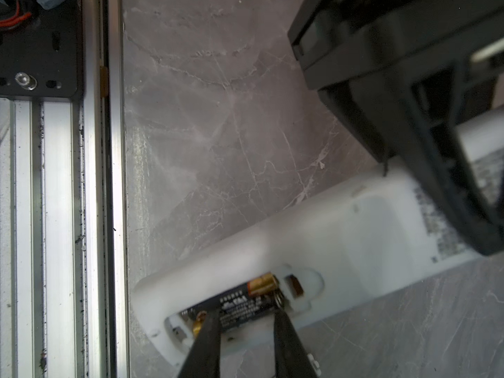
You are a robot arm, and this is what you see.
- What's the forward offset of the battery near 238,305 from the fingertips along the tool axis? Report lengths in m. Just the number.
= 0.008
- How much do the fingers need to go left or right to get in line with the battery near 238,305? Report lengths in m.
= left by 0.005
